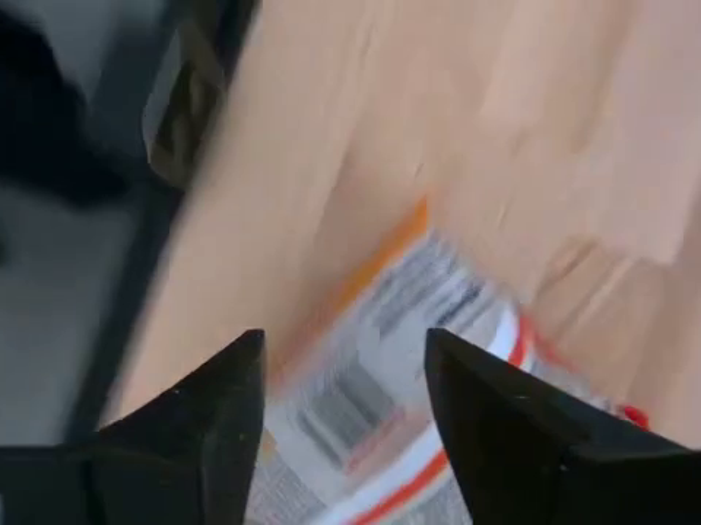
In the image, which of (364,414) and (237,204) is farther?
(237,204)

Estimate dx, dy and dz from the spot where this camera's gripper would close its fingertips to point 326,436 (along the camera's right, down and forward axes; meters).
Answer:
(-0.008, 0.038, 0.046)

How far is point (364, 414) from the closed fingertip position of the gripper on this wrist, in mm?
54

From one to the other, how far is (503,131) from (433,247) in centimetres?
6.4

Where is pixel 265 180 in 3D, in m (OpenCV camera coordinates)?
(-0.037, -0.035, 0.200)

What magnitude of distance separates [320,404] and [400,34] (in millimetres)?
155

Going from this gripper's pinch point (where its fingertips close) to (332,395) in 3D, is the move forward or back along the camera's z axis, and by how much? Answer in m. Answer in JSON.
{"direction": "forward", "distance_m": 0.047}

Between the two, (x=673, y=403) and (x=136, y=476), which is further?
(x=673, y=403)

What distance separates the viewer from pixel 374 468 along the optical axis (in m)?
0.15

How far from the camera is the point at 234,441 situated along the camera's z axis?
74 millimetres

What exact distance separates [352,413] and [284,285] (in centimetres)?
6.5

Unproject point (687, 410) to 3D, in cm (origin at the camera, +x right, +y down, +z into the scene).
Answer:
(13.1, 5.8, 19.7)

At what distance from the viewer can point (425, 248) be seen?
0.18 m

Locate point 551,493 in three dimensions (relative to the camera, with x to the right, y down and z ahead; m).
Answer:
(0.026, 0.030, 0.064)

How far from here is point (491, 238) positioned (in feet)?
0.66

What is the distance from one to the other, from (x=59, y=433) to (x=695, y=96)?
0.981ft

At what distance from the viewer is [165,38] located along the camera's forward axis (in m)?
0.15

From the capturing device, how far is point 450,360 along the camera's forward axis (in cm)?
9.3

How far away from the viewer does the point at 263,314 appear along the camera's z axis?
19.7cm

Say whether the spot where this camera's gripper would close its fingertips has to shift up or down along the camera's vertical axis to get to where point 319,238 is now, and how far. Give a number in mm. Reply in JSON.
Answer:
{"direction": "up", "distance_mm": 29}

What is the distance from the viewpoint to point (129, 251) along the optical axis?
0.19 meters

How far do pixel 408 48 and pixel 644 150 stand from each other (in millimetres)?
105

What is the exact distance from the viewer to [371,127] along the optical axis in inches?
7.96

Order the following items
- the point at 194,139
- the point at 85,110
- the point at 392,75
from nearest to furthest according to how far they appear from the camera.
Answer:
1. the point at 85,110
2. the point at 194,139
3. the point at 392,75

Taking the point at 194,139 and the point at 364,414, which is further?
the point at 194,139

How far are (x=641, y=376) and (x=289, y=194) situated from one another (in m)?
0.16

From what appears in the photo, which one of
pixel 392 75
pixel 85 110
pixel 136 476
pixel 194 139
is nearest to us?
pixel 136 476
